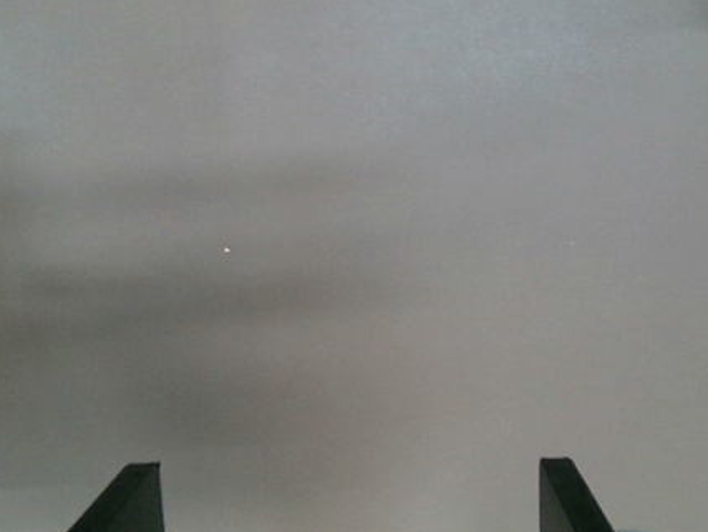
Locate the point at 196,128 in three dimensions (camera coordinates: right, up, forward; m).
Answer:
(-0.136, 0.120, 0.560)

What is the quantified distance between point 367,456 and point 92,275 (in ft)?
1.020

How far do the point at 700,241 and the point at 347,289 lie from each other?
32.6 centimetres

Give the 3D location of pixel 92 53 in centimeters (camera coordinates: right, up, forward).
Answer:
(-22.1, 18.0, 54.7)

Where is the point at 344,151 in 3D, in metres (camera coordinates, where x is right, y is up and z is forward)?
(-0.008, 0.100, 0.559)

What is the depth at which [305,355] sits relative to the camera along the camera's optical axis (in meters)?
0.613

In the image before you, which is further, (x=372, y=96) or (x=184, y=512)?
(x=184, y=512)

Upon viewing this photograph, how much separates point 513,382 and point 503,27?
32.4cm

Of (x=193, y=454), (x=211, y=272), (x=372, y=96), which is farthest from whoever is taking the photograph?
(x=193, y=454)

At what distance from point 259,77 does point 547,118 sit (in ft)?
0.822

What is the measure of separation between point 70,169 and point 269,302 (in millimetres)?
210

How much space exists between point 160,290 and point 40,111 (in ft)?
0.609

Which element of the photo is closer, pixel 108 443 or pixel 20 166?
pixel 20 166

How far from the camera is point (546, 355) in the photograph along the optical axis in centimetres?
60.1

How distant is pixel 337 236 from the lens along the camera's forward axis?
0.580 metres

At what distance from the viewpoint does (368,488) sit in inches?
25.49

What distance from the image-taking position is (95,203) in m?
0.582

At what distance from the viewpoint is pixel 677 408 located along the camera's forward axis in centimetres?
60.9

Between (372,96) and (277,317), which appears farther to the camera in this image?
(277,317)

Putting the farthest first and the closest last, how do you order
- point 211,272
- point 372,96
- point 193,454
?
point 193,454
point 211,272
point 372,96

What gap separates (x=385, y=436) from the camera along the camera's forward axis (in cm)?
63.1

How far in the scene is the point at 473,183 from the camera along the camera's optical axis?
561 millimetres

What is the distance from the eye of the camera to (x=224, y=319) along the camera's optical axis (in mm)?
607
